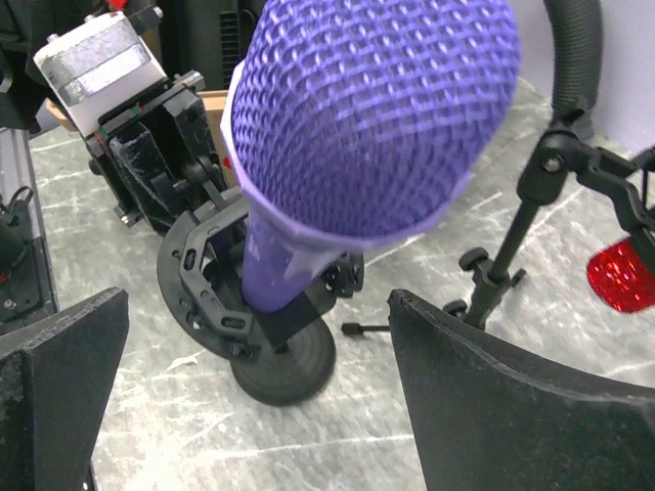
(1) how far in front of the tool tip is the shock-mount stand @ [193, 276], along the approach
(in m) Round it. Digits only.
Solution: 0.05
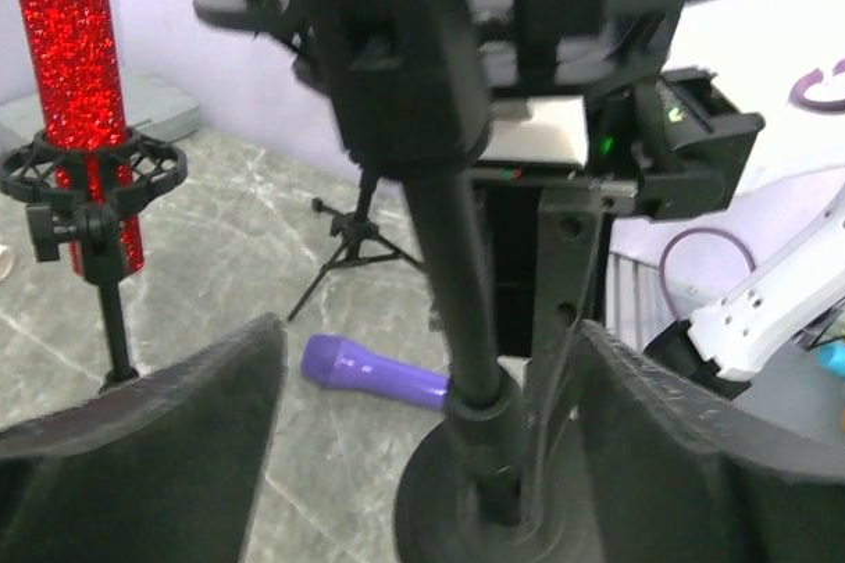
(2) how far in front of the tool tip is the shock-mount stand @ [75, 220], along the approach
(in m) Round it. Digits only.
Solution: 0.10
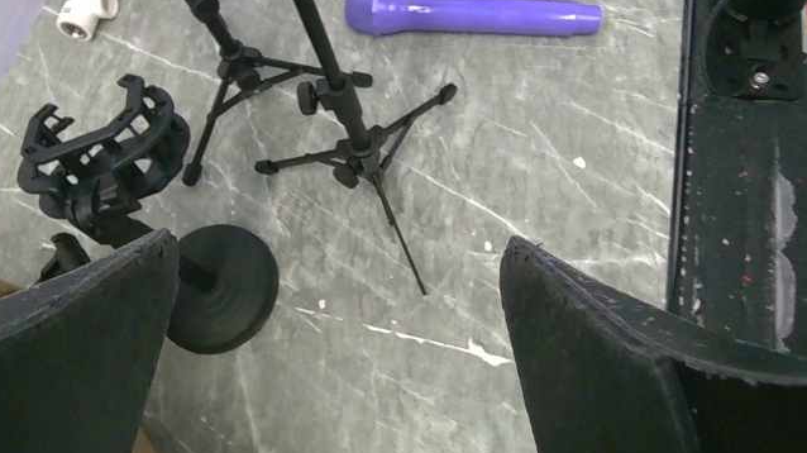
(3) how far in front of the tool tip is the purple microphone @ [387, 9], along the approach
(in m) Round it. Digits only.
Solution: 0.37
